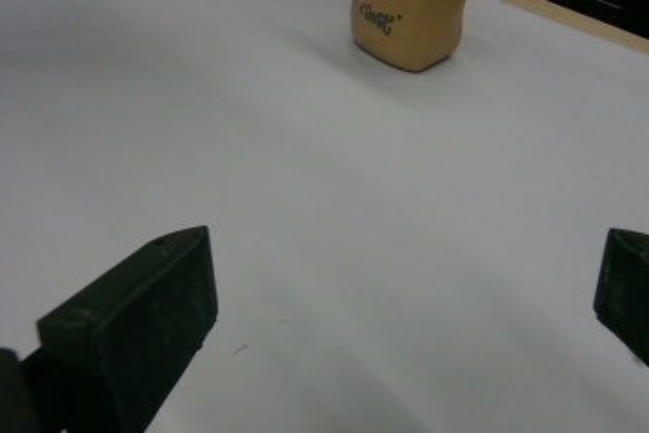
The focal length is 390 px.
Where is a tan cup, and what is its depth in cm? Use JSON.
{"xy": [406, 31], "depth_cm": 26.4}
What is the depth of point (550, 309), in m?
0.169
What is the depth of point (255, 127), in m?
0.238
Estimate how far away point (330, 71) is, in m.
0.284
